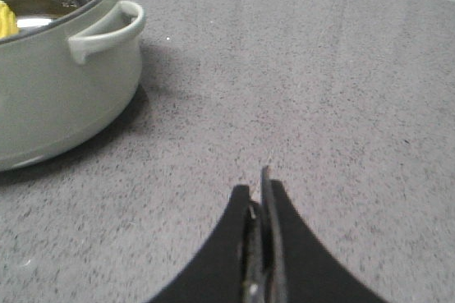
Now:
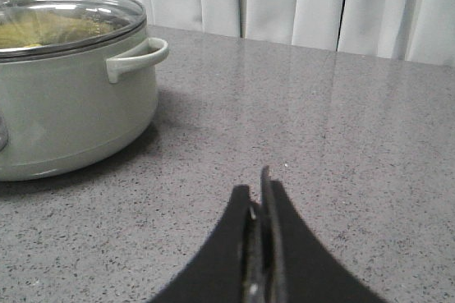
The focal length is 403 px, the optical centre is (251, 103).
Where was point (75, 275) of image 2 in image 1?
[56, 290]
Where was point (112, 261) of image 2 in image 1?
[95, 272]
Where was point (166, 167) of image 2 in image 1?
[154, 150]
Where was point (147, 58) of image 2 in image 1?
[119, 35]
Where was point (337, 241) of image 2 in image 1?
[342, 243]
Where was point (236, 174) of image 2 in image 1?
[232, 157]
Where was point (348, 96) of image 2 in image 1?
[360, 48]
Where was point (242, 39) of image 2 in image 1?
out of view
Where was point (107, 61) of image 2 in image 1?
[71, 40]
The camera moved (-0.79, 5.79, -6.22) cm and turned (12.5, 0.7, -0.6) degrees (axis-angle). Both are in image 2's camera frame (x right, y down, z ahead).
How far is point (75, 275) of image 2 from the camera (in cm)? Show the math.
Same point in image 1: (56, 290)
Lens distortion: small
Corrected for the turn = (56, 290) rotated by (-12.5, -0.7, 0.6) degrees = (19, 410)
Disparity in y = 410 − 275 = 135 px
Pixels from centre = 410 − 103 = 307 px
Depth = (focal length × move down − pixels from centre × move ahead) ÷ disparity = (403 × 5.79 − 307 × (-6.22)) ÷ 135 = (2333.37 − (-1909.54)) ÷ 135 = 4242.91 ÷ 135 = 31.4 cm
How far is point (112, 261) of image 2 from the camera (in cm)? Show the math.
Same point in image 1: (95, 272)
Lens distortion: small
Corrected for the turn = (95, 272) rotated by (-12.5, -0.7, 0.6) degrees = (66, 387)
Disparity in y = 387 − 261 = 126 px
Pixels from centre = 387 − 103 = 284 px
Depth = (focal length × move down − pixels from centre × move ahead) ÷ disparity = (403 × 5.79 − 284 × (-6.22)) ÷ 126 = (2333.37 − (-1766.48)) ÷ 126 = 4099.85 ÷ 126 = 32.5 cm
